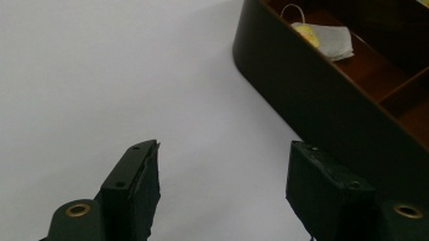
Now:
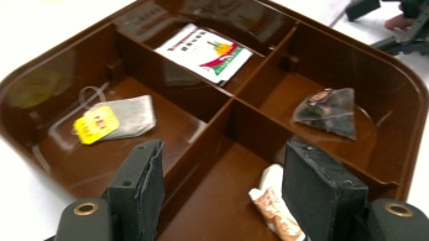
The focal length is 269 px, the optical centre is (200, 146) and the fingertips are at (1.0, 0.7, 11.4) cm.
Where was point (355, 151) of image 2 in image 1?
out of view
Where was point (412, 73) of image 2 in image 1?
out of view
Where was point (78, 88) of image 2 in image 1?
[283, 3]
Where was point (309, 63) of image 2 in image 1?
out of view
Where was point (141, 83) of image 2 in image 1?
[334, 17]
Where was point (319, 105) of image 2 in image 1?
out of view
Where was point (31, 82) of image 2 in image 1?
out of view
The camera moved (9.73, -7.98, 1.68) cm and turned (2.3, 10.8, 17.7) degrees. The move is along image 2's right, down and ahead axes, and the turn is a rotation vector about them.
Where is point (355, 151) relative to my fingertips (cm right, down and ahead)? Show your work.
In image 1: out of view, so can't triangulate
Depth ≈ 24.8 cm
Right of the camera = (x - centre x) * depth / focal length = (355 - 200) * 24.8 / 269 = 14.3 cm
Down from the camera = (y - centre y) * depth / focal length = (151 - 146) * 24.8 / 269 = 0.5 cm
From the fingertips = (right, down, depth) - fingertips = (14.3, 0.5, 24.8) - (1.0, 0.7, 11.4) = (13.3, -0.2, 13.4) cm
Between the fingers? no
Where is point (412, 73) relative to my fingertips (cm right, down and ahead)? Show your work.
In image 1: out of view, so can't triangulate
Depth ≈ 22.6 cm
Right of the camera ≈ 18.0 cm
Down from the camera ≈ -6.2 cm
From the fingertips = (right, down, depth) - fingertips = (18.0, -6.2, 22.6) - (1.0, 0.7, 11.4) = (17.0, -6.9, 11.2) cm
Between the fingers? no
